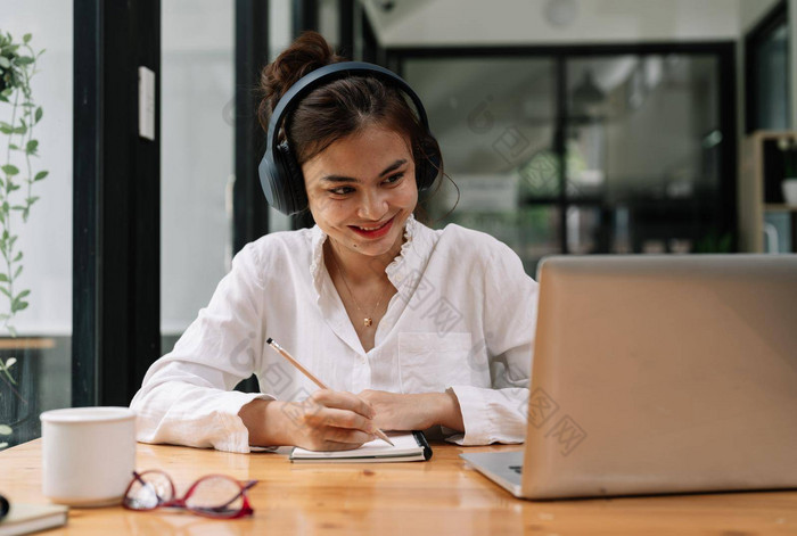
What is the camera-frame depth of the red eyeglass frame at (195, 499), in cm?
85.8
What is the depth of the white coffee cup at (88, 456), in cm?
85.2
